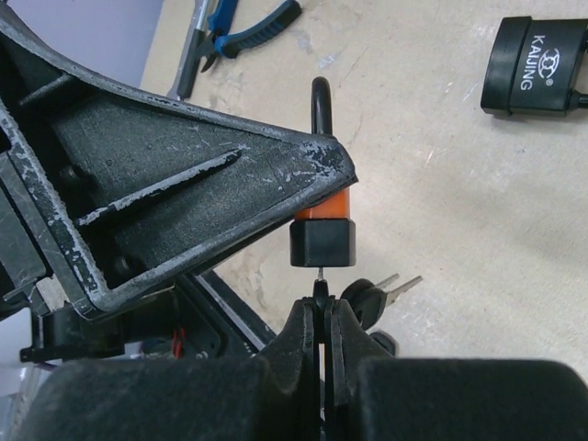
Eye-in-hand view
**Question:** Checking: how far is point (x=501, y=396) from my camera right now? (Unit: meters)
**Answer:** 0.031

**Question:** What's the camera depth reading for point (x=281, y=308)? (Unit: meters)
**Answer:** 0.383

**Question:** Next, the distance between point (x=518, y=326) and point (x=385, y=133). (Unit: meters)
**Answer:** 0.171

